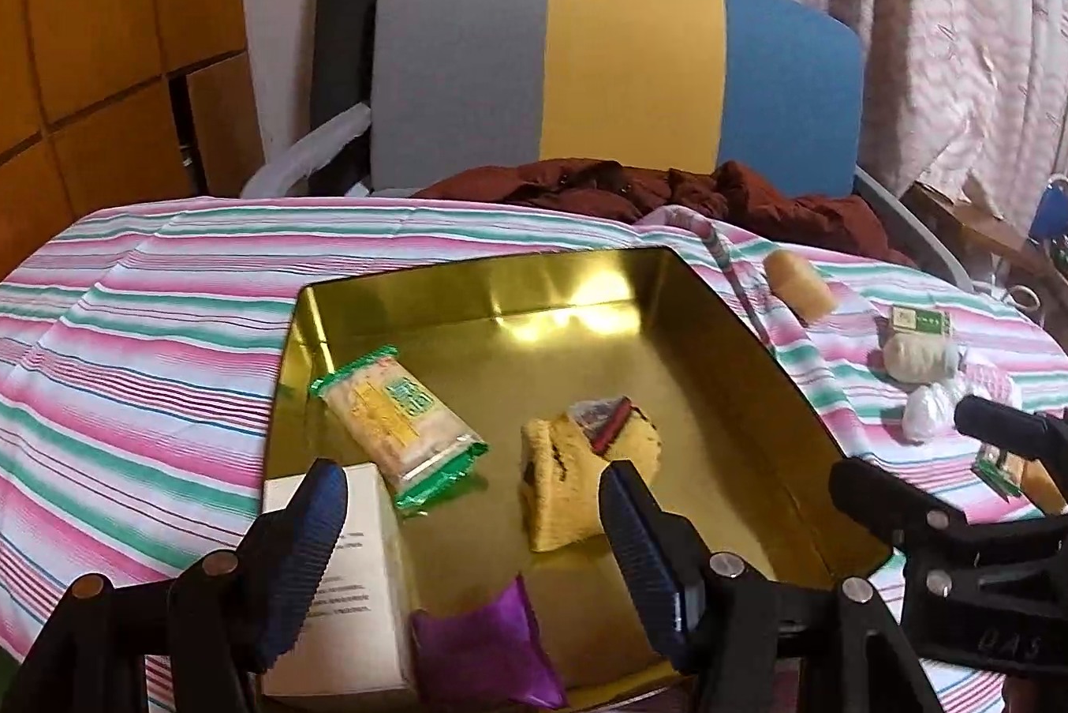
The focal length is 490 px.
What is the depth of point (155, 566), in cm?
20.5
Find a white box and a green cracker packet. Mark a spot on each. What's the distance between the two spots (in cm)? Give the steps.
White box: pixel (352, 583), depth ≈ 15.6 cm
Green cracker packet: pixel (403, 425), depth ≈ 26.0 cm
Difference in the image plane ≈ 4.1 cm
Depth difference = 26.0 - 15.6 = 10.4 cm
Distance = √(difference in the image plane² + depth difference²) = √(4.1² + 10.4²) = 11.2 cm
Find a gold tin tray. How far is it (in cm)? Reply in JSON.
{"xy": [758, 384], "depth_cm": 25.8}
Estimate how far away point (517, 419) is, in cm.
29.2
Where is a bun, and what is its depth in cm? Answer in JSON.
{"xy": [798, 281], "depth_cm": 34.7}
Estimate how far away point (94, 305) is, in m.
0.404
